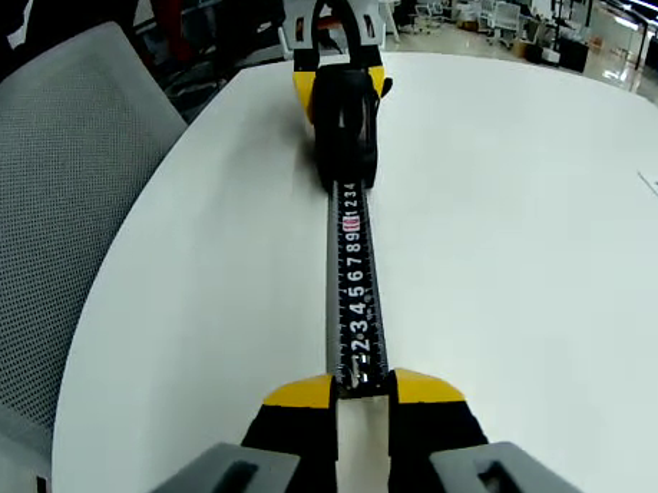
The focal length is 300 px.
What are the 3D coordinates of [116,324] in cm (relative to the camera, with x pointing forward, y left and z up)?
(17.1, 15.2, -5.6)

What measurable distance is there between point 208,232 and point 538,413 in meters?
0.242

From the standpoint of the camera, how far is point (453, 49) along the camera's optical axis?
3.086 metres

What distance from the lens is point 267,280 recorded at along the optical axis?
18.5 centimetres

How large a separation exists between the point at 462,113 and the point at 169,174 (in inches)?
13.36

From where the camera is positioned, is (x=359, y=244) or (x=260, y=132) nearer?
(x=359, y=244)

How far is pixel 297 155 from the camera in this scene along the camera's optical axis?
0.276m

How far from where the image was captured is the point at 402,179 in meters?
0.235

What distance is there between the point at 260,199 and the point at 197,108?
4.285 feet

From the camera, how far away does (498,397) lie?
0.392 ft

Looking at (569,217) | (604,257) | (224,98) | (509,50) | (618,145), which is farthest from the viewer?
(509,50)

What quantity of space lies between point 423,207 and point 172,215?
20.7 cm

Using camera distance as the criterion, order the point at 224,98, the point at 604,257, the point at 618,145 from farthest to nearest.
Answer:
the point at 224,98 → the point at 618,145 → the point at 604,257

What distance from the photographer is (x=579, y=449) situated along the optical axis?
8.7 cm

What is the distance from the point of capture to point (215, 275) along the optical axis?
0.629 feet

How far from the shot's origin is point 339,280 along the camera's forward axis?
0.163 m

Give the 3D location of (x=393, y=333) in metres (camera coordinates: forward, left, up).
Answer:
(0.153, -0.033, -0.046)

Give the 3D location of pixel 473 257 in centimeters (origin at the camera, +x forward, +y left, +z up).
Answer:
(17.8, -9.2, -0.8)

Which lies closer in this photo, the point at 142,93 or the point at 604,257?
the point at 604,257

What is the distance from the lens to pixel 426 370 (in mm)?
137

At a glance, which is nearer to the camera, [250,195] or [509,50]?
[250,195]

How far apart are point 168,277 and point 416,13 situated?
532.9 centimetres

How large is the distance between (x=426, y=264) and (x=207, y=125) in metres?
0.332
